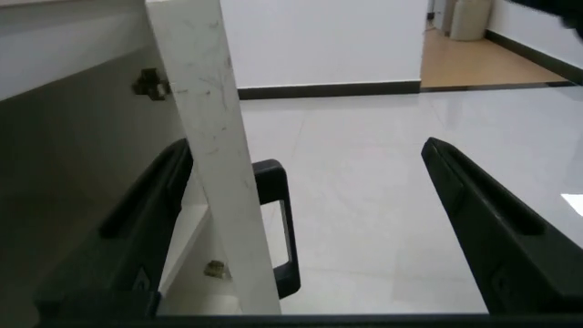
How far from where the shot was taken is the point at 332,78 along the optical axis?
5.850 feet

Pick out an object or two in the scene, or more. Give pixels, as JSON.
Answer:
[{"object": "white cupboard door", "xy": [214, 173]}]

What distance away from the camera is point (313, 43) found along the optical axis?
172.0cm

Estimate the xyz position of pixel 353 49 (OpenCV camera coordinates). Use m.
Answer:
(0.378, -0.707, 1.794)

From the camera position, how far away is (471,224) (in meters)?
0.085

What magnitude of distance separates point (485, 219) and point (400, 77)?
1917 millimetres

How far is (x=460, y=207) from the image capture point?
9.0cm

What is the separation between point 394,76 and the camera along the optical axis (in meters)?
1.817

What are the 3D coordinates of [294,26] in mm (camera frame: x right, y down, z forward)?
(22, -786, 1673)

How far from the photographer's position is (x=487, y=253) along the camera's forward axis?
80 mm

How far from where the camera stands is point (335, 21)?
1.689 m

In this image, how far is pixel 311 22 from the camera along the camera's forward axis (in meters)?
1.677
